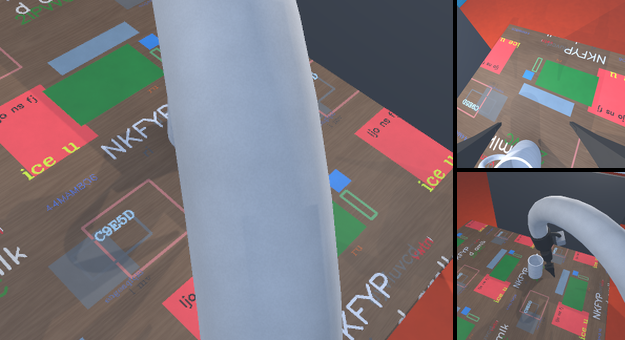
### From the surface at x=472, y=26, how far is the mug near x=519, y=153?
~0.638 meters

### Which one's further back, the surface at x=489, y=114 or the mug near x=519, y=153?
The surface at x=489, y=114

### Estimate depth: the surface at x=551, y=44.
~0.314 meters

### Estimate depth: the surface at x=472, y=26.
~0.474 meters

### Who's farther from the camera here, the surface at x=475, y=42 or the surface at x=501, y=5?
The surface at x=501, y=5

